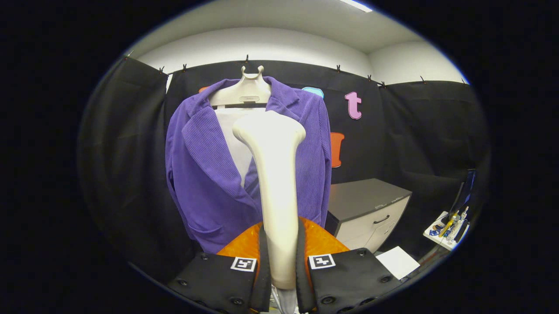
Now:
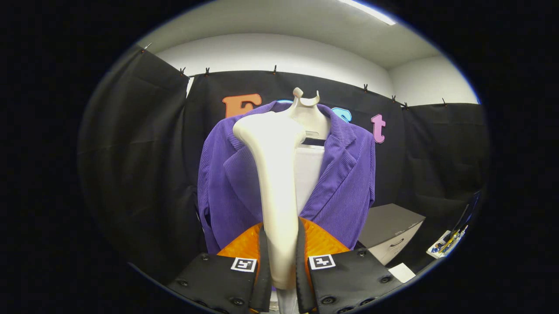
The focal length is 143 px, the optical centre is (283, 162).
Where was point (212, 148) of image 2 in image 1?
[175, 121]
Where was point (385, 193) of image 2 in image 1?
[366, 168]
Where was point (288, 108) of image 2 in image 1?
[236, 83]
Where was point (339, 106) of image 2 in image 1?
[311, 85]
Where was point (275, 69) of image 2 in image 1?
[247, 58]
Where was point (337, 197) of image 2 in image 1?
hidden
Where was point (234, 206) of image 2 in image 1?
[189, 167]
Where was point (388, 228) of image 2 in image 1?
[367, 200]
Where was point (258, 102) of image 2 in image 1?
hidden
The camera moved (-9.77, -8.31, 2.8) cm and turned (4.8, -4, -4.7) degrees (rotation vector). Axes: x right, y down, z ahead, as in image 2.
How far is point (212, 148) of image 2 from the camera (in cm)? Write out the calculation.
Match in image 1: (175, 121)
Lens distortion: too large to triangulate
Depth by eye ~ 27.6 cm
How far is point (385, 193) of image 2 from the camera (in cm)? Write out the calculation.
Match in image 1: (366, 168)
Lens distortion: too large to triangulate
Depth by eye ~ 108.1 cm
